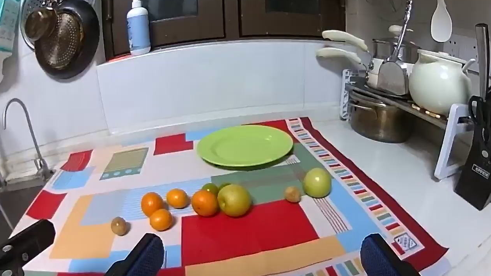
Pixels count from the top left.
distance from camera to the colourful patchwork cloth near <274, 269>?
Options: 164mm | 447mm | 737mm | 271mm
271mm
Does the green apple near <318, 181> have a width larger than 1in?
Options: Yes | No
Yes
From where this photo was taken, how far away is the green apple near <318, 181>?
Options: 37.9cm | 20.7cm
37.9cm
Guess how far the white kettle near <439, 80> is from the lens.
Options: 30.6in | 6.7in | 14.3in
14.3in
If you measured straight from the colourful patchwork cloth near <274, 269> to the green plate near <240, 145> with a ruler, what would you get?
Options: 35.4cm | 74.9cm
35.4cm
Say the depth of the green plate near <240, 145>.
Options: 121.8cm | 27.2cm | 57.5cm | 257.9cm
57.5cm
